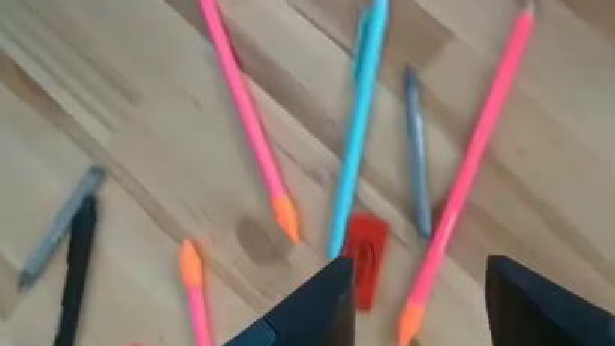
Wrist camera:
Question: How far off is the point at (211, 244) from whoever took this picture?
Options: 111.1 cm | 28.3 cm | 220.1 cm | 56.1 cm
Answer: 28.3 cm

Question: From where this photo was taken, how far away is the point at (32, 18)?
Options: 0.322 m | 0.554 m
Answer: 0.322 m

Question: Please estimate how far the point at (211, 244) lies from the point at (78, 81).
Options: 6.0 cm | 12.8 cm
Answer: 12.8 cm

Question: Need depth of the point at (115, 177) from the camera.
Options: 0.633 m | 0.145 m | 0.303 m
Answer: 0.303 m

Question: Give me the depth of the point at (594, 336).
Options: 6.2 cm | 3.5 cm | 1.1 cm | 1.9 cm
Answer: 6.2 cm

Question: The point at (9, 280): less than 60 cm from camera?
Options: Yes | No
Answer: Yes

